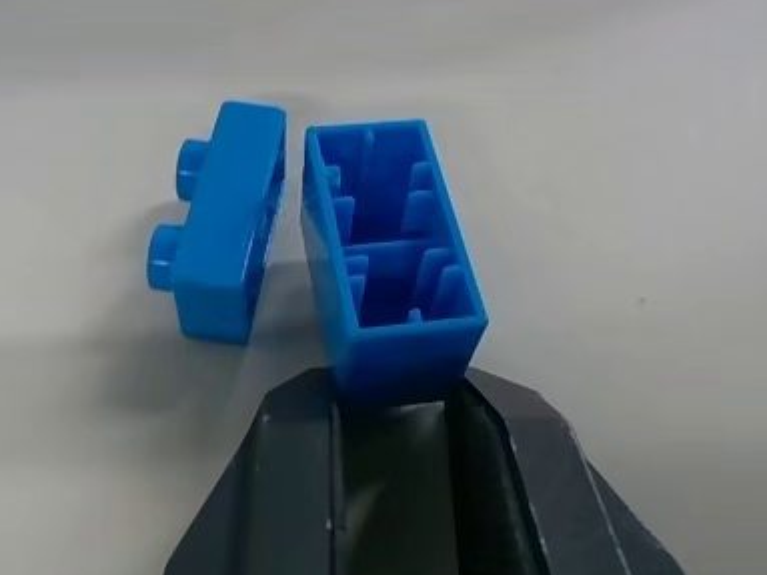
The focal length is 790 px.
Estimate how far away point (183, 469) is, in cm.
9.9
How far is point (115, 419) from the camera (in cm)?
10.3
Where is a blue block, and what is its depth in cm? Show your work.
Location: (391, 259)
Endpoints: (363, 122), (420, 400)
Size in the image = sqrt((420 - 363)**2 + (400 - 122)**2) = 284 px
Actual size ~ 3.7 cm
Distance = focal length * actual size / size in the image = 790 * 3.7 / 284 = 10.3 cm
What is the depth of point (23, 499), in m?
0.10
